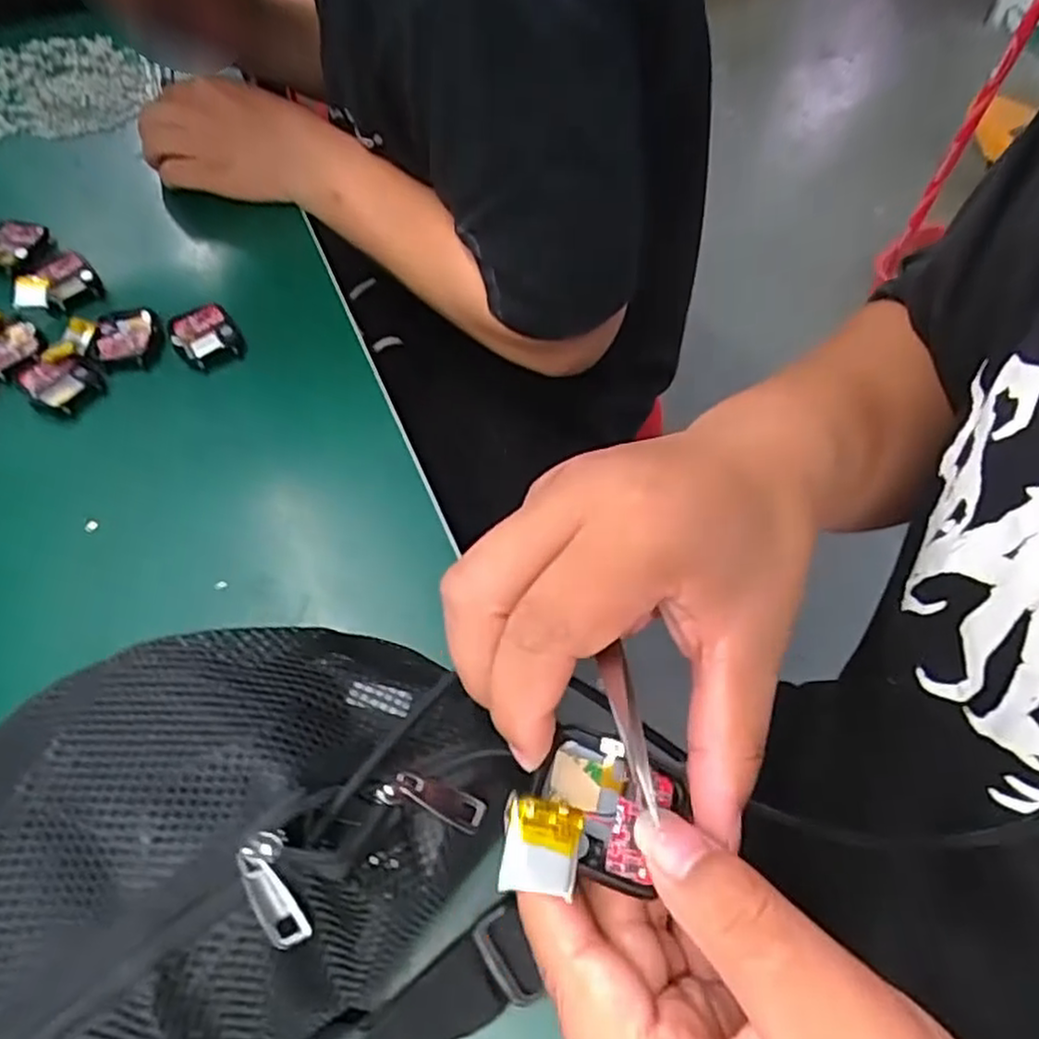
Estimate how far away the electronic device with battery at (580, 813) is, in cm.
19.5
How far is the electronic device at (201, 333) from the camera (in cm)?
46.1
